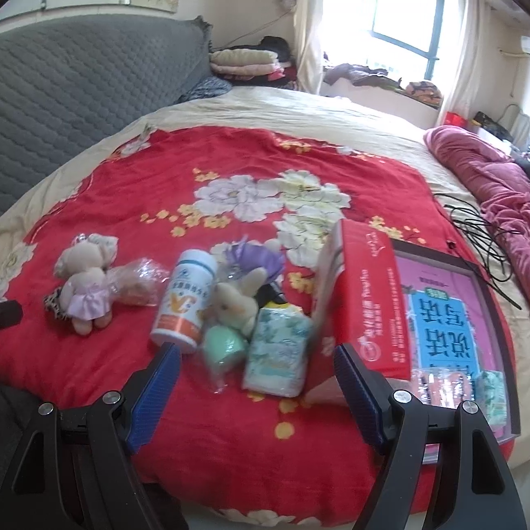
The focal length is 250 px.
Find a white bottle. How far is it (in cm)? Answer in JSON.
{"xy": [183, 304], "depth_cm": 23.7}
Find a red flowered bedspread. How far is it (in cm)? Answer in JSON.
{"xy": [224, 171], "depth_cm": 49.4}
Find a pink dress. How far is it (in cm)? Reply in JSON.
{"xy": [89, 305], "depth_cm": 22.4}
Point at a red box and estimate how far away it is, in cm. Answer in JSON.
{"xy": [367, 302], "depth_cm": 19.7}
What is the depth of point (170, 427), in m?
0.187
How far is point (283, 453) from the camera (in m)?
0.177
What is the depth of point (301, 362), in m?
0.222
